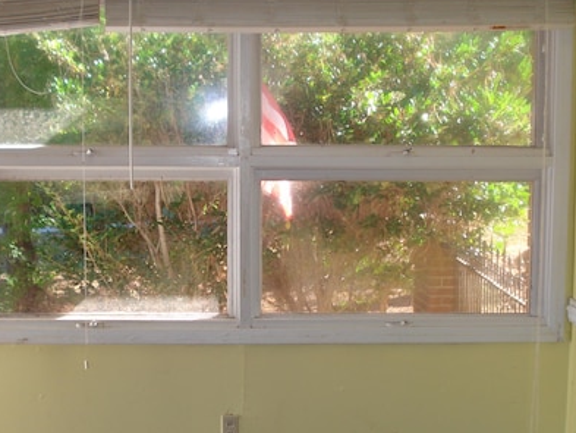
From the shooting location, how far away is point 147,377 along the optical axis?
3.21 metres

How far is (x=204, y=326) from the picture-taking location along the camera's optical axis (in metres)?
3.21

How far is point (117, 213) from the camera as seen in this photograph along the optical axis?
3.20 m

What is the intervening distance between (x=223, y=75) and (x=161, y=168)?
1.40ft

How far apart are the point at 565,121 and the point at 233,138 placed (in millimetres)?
1263

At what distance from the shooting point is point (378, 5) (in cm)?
305

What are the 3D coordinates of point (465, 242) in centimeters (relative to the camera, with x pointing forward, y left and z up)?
(332, -70, -10)

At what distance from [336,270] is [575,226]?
93 centimetres

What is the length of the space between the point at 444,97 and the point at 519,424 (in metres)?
1.32

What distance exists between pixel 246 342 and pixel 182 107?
939mm

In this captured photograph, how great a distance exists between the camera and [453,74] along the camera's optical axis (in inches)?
127

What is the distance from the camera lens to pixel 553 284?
328 centimetres

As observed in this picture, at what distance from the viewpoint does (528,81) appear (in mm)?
3281

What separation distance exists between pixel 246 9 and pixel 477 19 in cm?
84

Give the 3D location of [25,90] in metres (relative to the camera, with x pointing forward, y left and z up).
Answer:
(3.12, 1.00, 0.48)

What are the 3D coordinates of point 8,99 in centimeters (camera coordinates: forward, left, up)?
(313, 107, 45)

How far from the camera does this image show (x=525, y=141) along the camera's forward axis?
10.8 ft

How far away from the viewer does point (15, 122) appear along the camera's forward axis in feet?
10.3
